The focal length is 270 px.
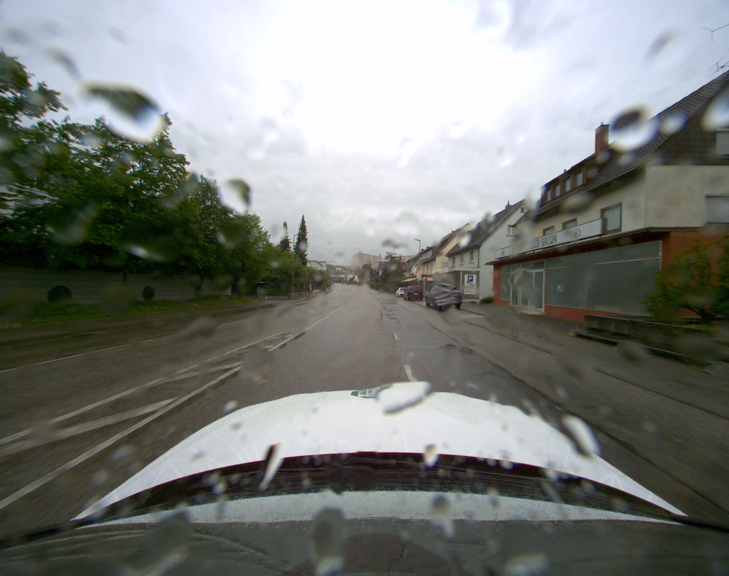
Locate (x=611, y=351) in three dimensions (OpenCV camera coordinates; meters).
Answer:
(5.62, 1.49, 6.34)

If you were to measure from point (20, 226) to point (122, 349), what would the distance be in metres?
8.15

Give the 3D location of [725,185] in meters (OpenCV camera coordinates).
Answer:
(14.35, -4.01, 10.99)

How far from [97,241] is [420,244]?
31943 mm

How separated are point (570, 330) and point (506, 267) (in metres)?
11.2

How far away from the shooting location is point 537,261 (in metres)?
15.2

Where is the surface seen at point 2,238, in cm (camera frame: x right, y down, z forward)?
(-1534, -198, 1139)

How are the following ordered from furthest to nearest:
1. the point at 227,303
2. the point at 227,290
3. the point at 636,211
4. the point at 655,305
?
the point at 227,290, the point at 227,303, the point at 636,211, the point at 655,305

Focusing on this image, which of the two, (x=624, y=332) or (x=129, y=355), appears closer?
(x=129, y=355)

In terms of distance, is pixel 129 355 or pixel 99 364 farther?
pixel 129 355

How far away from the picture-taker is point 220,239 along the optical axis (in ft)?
61.2

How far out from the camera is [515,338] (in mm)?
8142

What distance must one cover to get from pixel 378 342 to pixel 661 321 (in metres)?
6.96

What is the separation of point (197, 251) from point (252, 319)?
7.71 m

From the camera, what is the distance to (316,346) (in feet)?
23.6

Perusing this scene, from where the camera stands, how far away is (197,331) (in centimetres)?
949

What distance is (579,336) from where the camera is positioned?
810cm

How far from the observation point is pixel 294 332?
9541mm

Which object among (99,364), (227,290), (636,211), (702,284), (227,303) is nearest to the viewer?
(99,364)

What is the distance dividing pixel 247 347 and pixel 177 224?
14.4 metres

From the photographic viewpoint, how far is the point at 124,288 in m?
14.6

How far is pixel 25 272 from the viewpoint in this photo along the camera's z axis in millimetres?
11997
